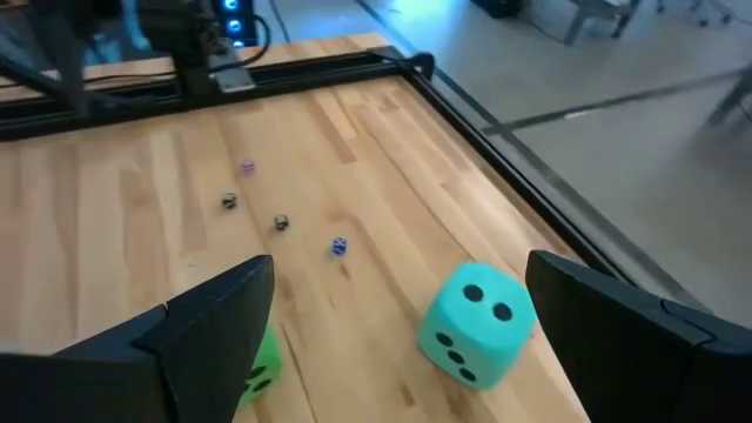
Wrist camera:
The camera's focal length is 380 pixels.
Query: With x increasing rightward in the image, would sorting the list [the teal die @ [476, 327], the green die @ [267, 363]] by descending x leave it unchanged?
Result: Yes
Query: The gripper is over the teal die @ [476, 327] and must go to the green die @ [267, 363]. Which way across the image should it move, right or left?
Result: Left
